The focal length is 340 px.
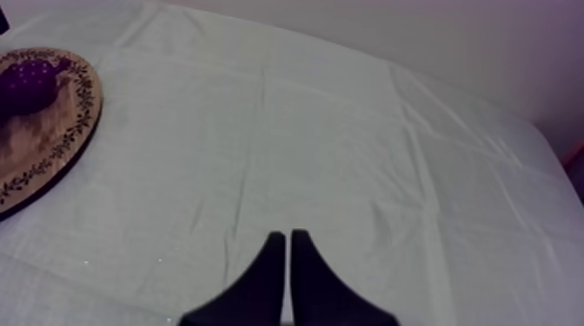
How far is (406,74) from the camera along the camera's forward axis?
604 mm

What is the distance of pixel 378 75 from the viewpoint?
0.57 metres

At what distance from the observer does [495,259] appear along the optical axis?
34.3cm

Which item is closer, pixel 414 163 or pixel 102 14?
pixel 414 163

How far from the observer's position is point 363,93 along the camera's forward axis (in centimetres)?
51.5

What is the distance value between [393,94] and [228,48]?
0.28 meters

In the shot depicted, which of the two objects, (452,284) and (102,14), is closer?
(452,284)

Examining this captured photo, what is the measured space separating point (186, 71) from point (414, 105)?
36.4 centimetres

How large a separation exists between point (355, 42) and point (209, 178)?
41.6cm

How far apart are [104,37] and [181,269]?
415 millimetres

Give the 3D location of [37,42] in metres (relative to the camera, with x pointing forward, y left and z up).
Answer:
(0.410, 0.441, 0.205)

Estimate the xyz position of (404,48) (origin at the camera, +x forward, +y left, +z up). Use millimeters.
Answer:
(599, -197, 223)

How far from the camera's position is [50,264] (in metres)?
0.22

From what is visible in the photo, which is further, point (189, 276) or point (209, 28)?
point (209, 28)

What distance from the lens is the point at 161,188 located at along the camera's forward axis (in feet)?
1.00

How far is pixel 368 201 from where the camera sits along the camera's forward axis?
14.11 inches

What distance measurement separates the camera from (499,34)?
549 mm
